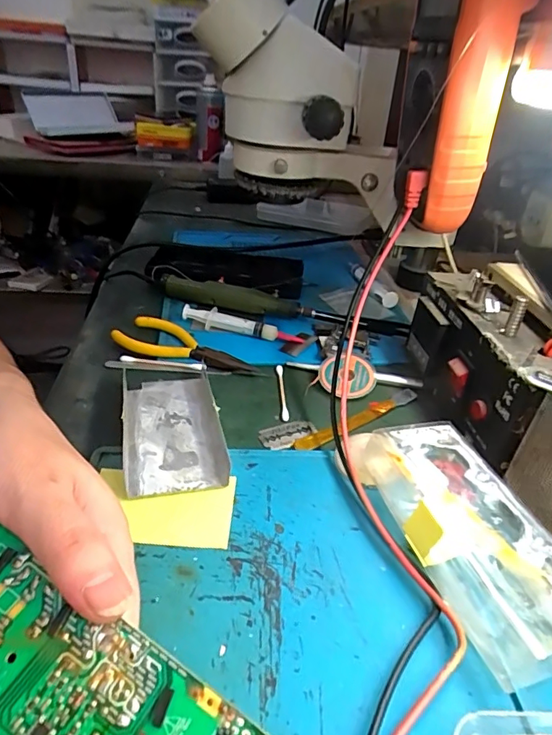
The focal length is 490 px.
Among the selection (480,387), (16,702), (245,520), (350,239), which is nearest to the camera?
(16,702)

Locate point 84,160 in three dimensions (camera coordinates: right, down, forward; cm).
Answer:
(-36.2, -39.3, 92.3)

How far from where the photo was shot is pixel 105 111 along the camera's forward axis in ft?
3.604

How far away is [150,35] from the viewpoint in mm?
1104

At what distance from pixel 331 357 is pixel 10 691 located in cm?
31.2

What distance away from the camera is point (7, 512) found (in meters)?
0.183

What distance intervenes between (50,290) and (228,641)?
0.997 metres

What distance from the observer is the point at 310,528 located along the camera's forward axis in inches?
10.85

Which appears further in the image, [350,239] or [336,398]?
[350,239]

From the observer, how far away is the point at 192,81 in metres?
1.020

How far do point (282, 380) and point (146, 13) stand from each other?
1112mm

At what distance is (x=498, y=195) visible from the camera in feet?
2.413

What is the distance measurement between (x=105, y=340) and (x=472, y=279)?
300 millimetres

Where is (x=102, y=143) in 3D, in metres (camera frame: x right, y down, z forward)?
(-0.357, -0.463, 1.006)

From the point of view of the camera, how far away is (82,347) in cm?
42.2

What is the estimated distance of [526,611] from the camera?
0.666 ft

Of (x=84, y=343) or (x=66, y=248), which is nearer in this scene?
(x=84, y=343)

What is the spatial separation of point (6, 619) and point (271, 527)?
13.9 cm

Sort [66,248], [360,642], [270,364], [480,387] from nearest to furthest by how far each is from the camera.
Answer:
[360,642] → [480,387] → [270,364] → [66,248]

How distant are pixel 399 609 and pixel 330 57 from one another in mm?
406

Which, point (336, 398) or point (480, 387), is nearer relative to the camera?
point (480, 387)

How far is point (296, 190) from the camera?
0.467 m

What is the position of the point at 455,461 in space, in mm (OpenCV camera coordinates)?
(101, 53, 275)
